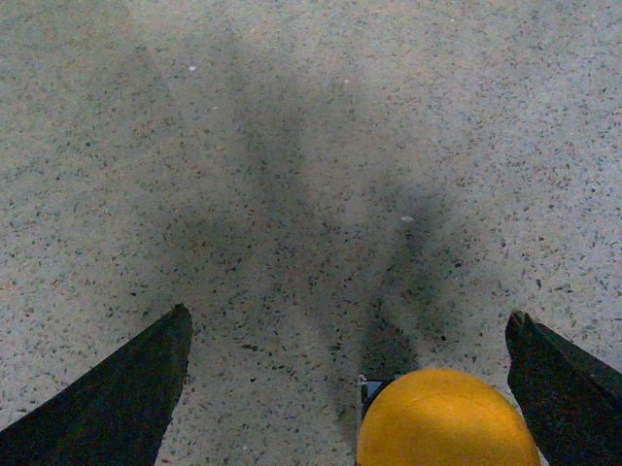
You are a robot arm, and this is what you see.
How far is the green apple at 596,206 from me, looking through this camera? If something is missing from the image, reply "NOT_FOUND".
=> NOT_FOUND
How far away from the viewer does the speckled grey table at 293,146 sit? If something is missing from the image, reply "NOT_FOUND".
=> 19.9 centimetres
Say whether pixel 199,55 is located less than 50 centimetres from the camera that shot this.
=> Yes
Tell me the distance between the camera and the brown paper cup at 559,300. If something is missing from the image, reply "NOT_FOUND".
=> NOT_FOUND
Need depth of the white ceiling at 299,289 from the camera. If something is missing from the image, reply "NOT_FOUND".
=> NOT_FOUND
